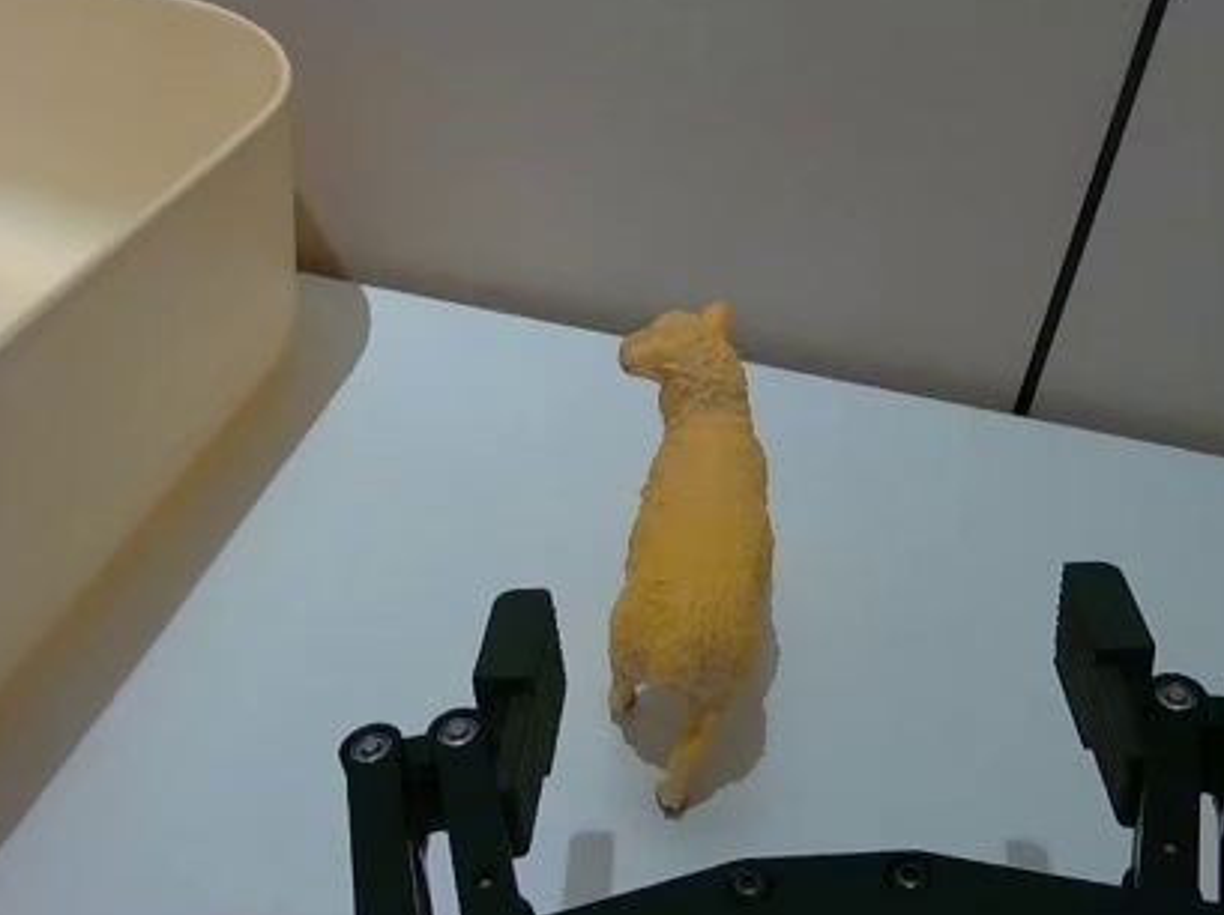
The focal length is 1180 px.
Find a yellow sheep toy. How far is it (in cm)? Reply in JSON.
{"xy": [695, 542], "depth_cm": 21.8}
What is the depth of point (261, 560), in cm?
26.5
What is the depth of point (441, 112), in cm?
33.3
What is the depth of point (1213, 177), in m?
0.320
